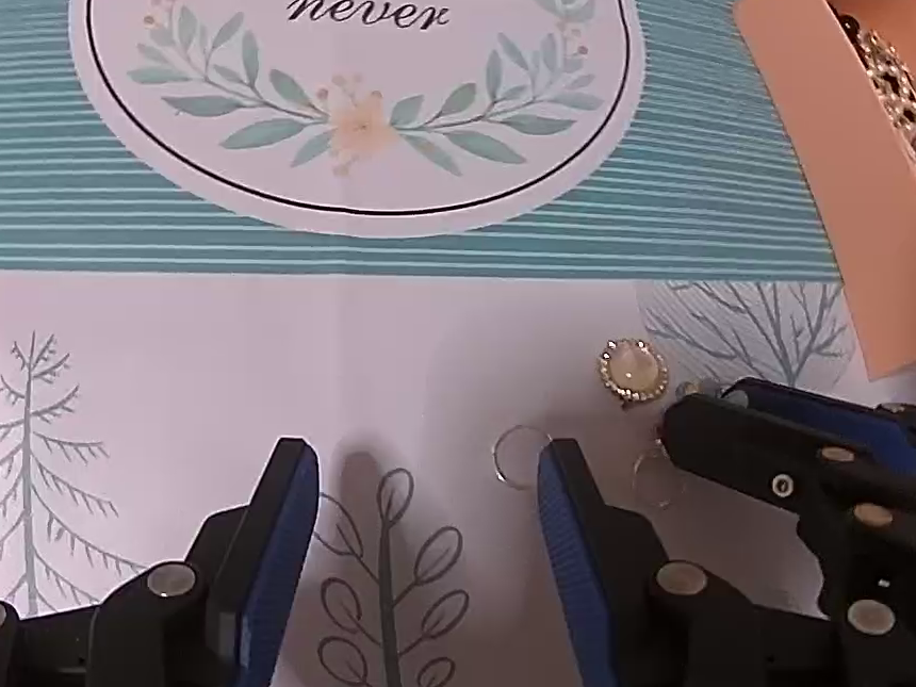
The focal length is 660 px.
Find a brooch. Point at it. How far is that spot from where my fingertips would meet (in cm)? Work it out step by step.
Where the fingertips would meet: pixel (428, 447), depth ≈ 13.1 cm
Brooch: pixel (631, 369), depth ≈ 17.0 cm
Ahead = object depth - fingertip depth = 17.0 - 13.1 = 3.9 cm
Right of the fingertips ≈ 5.5 cm
Down from the fingertips ≈ -1.0 cm
Total distance = √(ahead² + right² + down²) = √(3.9² + 5.5² + (-1.0)²) = 6.8 cm
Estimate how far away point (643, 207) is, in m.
0.194
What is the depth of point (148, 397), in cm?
14.3
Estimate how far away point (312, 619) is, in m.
0.131
